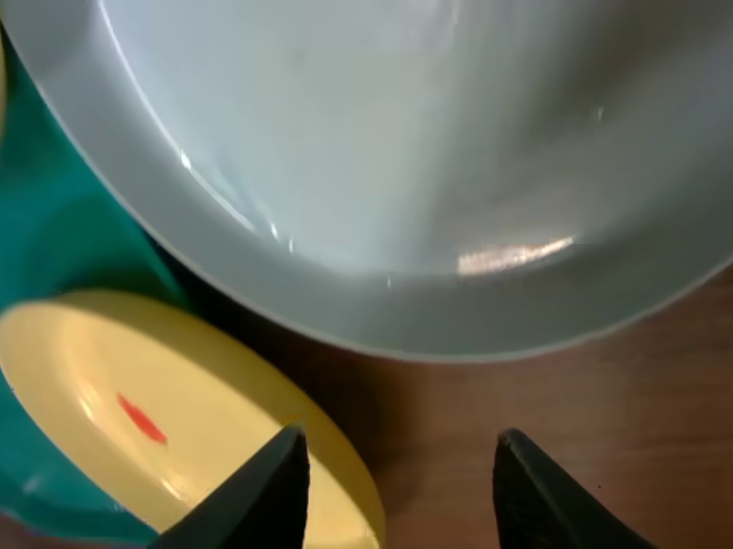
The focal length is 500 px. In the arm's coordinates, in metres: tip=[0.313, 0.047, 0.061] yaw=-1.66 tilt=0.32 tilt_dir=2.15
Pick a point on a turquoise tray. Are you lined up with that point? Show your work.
Turquoise tray: pixel (38, 238)
Spot straight below the gripper: (455, 264)
Gap right in the picture: about -0.164 m
Gap up in the picture: about -0.019 m (measured in the arm's xy plane; from this camera angle, the point appears above the landing spot)
Picture right, in the arm's axes = (cos(yaw), sin(yaw)) = (cos(-1.66), sin(-1.66)) = (-0.089, -0.996)
Picture up, in the arm's axes = (-sin(yaw), cos(yaw)) = (0.996, -0.089)
Move = gap right * picture right + gap up * picture up = -0.164 * (-0.089, -0.996) + (-0.019) * (0.996, -0.089) = (-0.004, 0.165) m
Target = tip + move = (0.313, 0.047) + (-0.004, 0.165) = (0.309, 0.212) m
Length of the move = sqrt((-0.004)^2 + 0.165^2) = 0.165 m
Lined up (within 0.02 m)? 0.165 >= 0.02, so no
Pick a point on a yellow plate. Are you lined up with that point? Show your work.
Yellow plate: pixel (156, 401)
Spot straight below the gripper: (455, 264)
Gap right in the picture: about -0.131 m
Gap up in the picture: about -0.098 m
Picture right, in the arm's axes = (cos(yaw), sin(yaw)) = (cos(-1.66), sin(-1.66)) = (-0.089, -0.996)
Picture up, in the arm's axes = (-sin(yaw), cos(yaw)) = (0.996, -0.089)
Move = gap right * picture right + gap up * picture up = -0.131 * (-0.089, -0.996) + (-0.098) * (0.996, -0.089) = (-0.086, 0.139) m
Target = tip + move = (0.313, 0.047) + (-0.086, 0.139) = (0.227, 0.186) m
Length of the move = sqrt((-0.086)^2 + 0.139^2) = 0.163 m
Lined up (within 0.02 m)? 0.163 >= 0.02, so no
